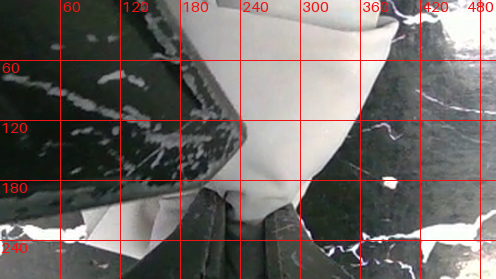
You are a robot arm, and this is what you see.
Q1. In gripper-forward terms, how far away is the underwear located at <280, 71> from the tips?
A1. 5 millimeters

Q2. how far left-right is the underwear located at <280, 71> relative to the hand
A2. right by 6 millimeters

